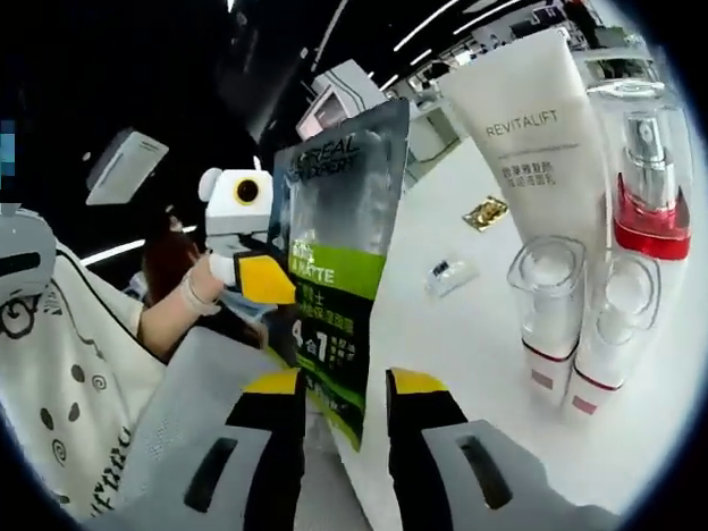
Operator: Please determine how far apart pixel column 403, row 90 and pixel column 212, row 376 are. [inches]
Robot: 212.6
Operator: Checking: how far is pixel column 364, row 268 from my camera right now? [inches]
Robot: 3.6
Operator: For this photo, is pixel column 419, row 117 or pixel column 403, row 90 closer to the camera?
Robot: pixel column 419, row 117
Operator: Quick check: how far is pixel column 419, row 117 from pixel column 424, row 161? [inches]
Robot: 28.1
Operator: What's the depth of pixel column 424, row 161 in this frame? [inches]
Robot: 132.0
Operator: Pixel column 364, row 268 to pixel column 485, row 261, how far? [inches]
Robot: 8.6
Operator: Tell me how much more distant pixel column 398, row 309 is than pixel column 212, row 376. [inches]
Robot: 2.9
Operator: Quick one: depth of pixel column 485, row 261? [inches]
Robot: 9.9
